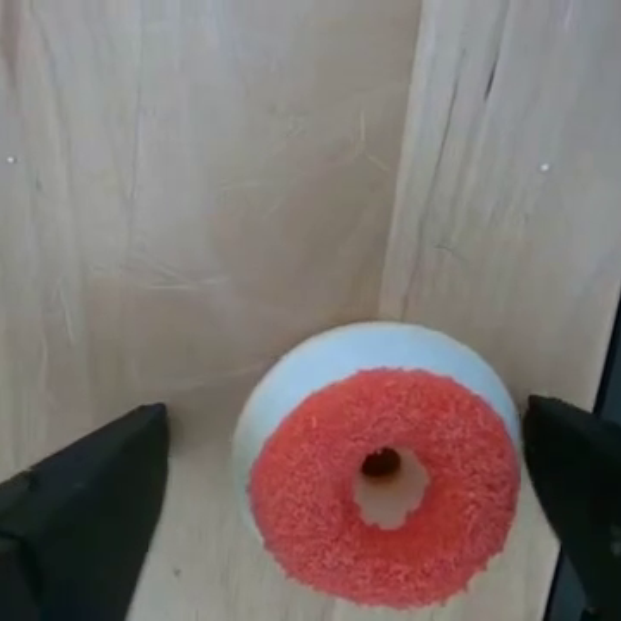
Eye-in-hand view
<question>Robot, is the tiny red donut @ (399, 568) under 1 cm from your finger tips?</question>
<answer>no</answer>
